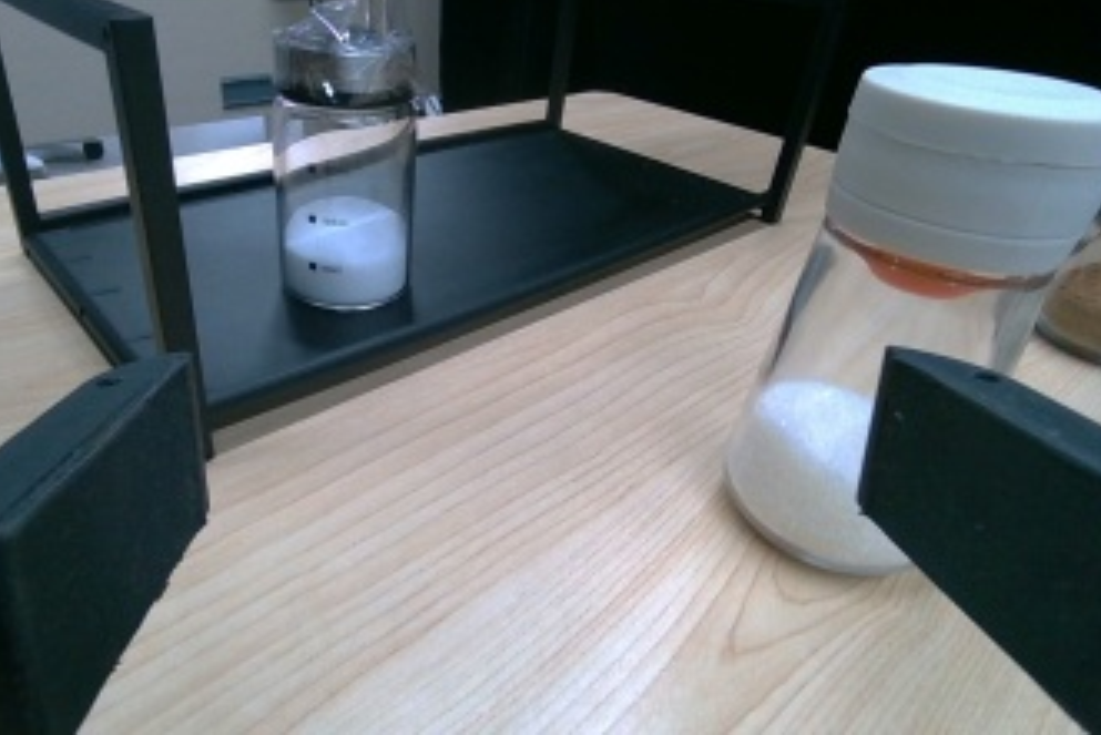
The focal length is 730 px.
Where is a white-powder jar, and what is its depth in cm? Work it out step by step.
Pixel: (916, 300)
Endpoints: (780, 547), (1017, 74)
Apparent size = √((1017 − 780)² + (547 − 74)²) = 529 px
Real size ≈ 16.5 cm
Depth = focal length × real size ÷ apparent size = 730 × 16.5 ÷ 529 = 22.8 cm
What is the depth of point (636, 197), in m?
0.535
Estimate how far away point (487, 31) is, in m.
1.531
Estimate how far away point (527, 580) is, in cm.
24.6
